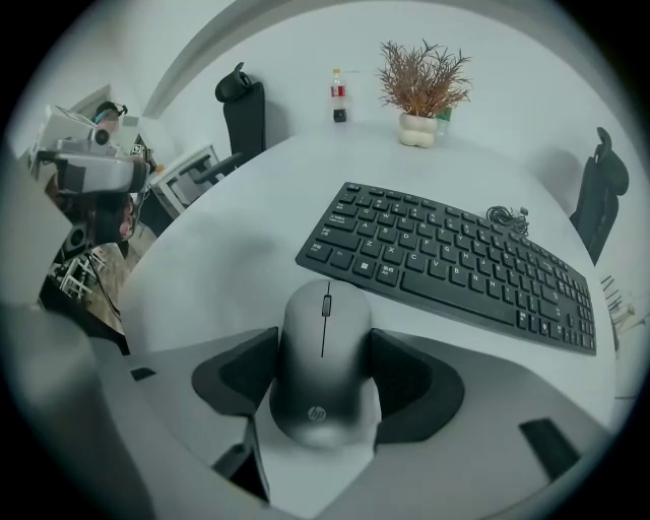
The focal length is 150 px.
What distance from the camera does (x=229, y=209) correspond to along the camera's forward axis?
0.733 ft

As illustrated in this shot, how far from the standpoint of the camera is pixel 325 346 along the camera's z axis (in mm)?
82

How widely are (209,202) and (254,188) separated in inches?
3.98

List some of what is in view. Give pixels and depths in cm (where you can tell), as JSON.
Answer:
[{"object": "small bottle", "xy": [338, 95]}, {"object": "grey HP mouse", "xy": [323, 362], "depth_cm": 7.7}, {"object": "black keyboard", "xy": [457, 266], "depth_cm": 10.6}, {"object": "potted dry plant", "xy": [419, 91]}]

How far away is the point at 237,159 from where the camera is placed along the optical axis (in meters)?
0.575

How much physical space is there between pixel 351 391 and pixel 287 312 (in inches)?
2.53

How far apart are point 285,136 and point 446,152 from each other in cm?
86.2

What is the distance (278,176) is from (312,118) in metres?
0.688

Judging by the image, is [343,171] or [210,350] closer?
[210,350]

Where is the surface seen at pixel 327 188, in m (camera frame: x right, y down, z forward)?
(0.006, -0.102, 0.218)

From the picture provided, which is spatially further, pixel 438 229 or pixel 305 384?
pixel 438 229

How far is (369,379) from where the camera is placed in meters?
0.081

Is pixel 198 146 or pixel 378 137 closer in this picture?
pixel 378 137

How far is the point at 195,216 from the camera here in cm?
23.3

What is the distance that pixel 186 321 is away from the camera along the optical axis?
11.9cm

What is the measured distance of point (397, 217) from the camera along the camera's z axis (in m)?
0.144

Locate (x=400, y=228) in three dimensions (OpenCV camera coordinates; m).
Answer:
(0.072, -0.027, 0.135)

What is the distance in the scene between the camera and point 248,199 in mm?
232
